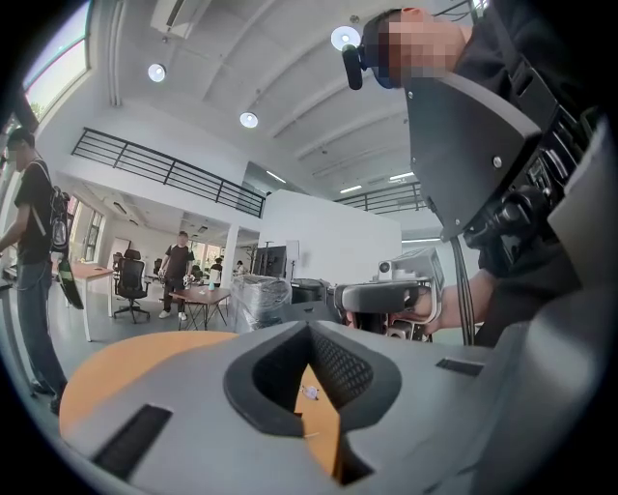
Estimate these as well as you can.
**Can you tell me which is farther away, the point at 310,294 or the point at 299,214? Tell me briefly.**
Looks like the point at 299,214.

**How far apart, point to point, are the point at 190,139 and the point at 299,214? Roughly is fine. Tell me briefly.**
Estimated: 4.8 m.

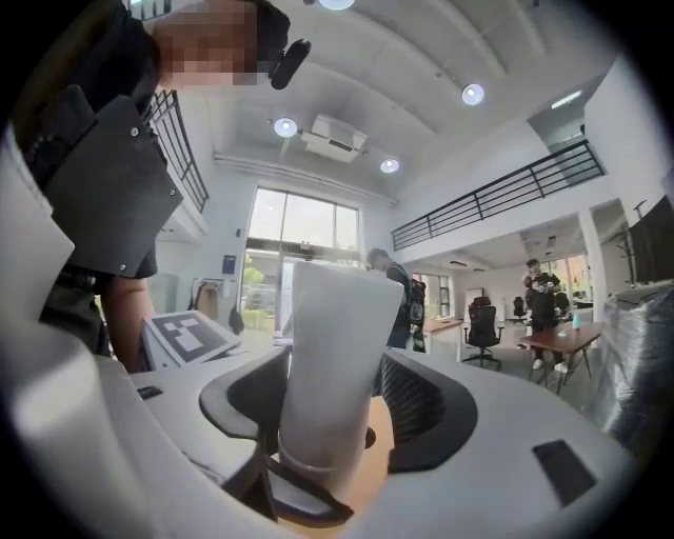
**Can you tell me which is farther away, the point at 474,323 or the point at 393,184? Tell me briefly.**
Looks like the point at 393,184.

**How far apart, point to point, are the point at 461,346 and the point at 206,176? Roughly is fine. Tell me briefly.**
Estimated: 7.8 m.

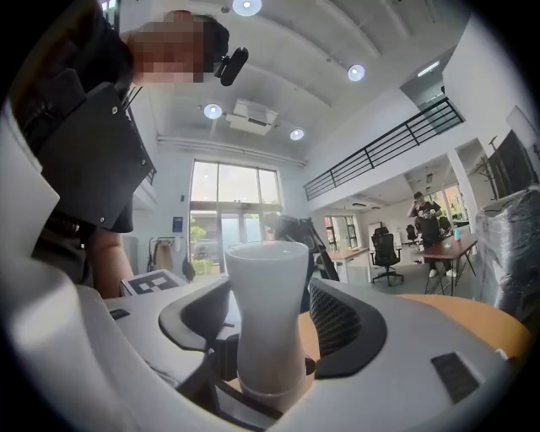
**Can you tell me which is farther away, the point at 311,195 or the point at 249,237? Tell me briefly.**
Looks like the point at 311,195.

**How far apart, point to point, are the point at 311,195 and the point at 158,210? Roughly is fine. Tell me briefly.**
Estimated: 6.8 m.

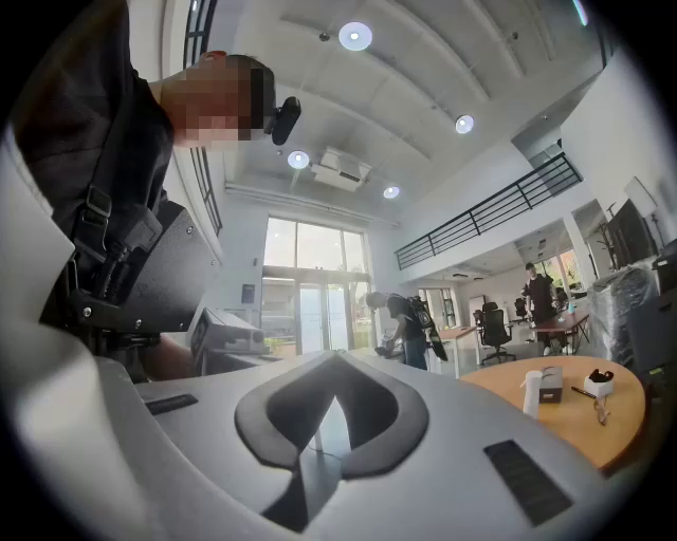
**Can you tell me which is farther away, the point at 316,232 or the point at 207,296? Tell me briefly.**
Looks like the point at 316,232.

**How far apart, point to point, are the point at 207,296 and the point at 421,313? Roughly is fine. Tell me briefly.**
Estimated: 4.9 m.

